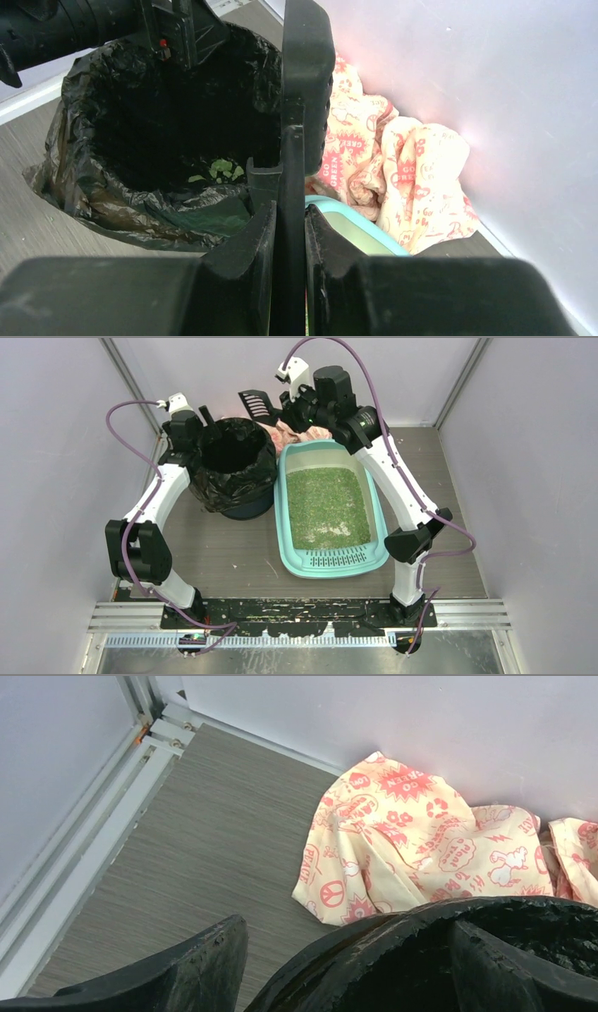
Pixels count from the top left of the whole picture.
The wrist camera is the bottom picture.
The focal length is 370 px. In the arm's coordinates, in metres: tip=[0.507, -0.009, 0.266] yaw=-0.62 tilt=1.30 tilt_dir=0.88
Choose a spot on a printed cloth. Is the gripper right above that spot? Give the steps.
Printed cloth: at (419, 845)
Spot straight below the gripper: (296, 994)
Error right in the picture ≈ 0.125 m
Error up in the picture ≈ 0.162 m
Picture right, in the arm's axes = (cos(yaw), sin(yaw)) = (cos(-0.62), sin(-0.62)) = (0.814, -0.581)
Picture up, in the arm's axes = (-sin(yaw), cos(yaw)) = (0.581, 0.814)
Move = error right * picture right + error up * picture up = 0.125 * (0.814, -0.581) + 0.162 * (0.581, 0.814) = (0.196, 0.059) m
Target = tip + move = (0.507, -0.009) + (0.196, 0.059) = (0.703, 0.050) m
Distance to move = sqrt(0.196^2 + 0.059^2) = 0.205 m
Lined up (within 0.02 m)? 0.205 >= 0.02, so no
